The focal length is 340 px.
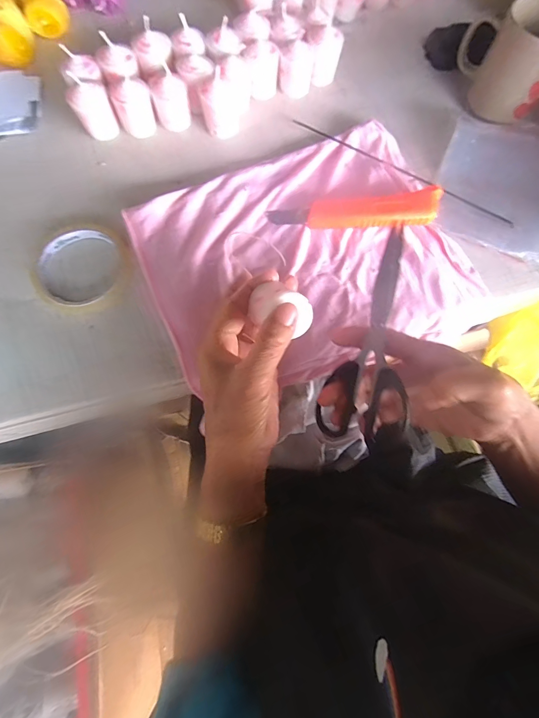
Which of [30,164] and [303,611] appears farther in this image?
[30,164]

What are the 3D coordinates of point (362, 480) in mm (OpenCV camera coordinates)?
(114, 147, 419)

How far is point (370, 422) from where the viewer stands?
0.877 ft

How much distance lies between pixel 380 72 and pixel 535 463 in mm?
476

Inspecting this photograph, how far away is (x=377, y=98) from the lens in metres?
0.411

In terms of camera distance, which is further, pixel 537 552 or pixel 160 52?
pixel 160 52

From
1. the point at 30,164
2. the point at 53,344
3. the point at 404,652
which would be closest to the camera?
the point at 404,652

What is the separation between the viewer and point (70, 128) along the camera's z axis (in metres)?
0.370

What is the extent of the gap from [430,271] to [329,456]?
9.19 inches

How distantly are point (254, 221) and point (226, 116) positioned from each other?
132 millimetres

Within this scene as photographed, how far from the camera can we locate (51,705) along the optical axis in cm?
35.3

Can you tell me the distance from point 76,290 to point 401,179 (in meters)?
0.345

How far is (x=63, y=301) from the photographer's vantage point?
0.317 meters

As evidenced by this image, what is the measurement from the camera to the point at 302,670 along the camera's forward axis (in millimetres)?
204

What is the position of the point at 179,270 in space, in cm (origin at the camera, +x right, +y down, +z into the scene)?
(-8.4, -8.2, 31.9)

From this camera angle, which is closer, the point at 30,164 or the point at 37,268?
the point at 37,268

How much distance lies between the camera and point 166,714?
24.4 cm

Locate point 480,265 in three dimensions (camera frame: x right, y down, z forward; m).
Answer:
(0.210, -0.094, 0.343)

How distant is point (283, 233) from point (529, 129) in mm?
319

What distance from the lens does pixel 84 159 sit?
0.365 metres

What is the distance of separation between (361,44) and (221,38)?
197 millimetres

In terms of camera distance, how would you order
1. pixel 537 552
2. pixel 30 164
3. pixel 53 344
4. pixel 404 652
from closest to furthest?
pixel 404 652 → pixel 537 552 → pixel 53 344 → pixel 30 164

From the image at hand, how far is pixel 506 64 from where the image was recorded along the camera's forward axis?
353mm
